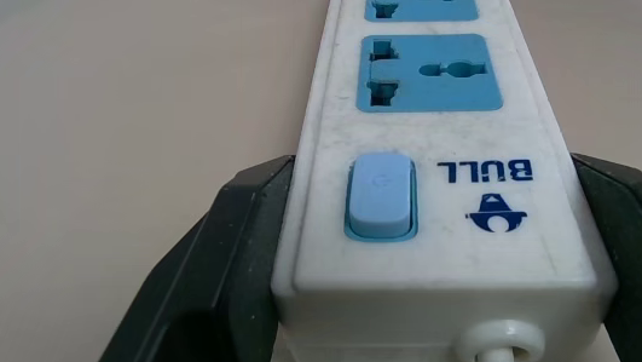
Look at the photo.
Can you tell whether the blue switch at (381, 208) is broader than 2.5 cm? Answer yes or no.
No.
What depth would a depth sensor at the camera report for the power strip at (440, 247)?
7.9 cm.
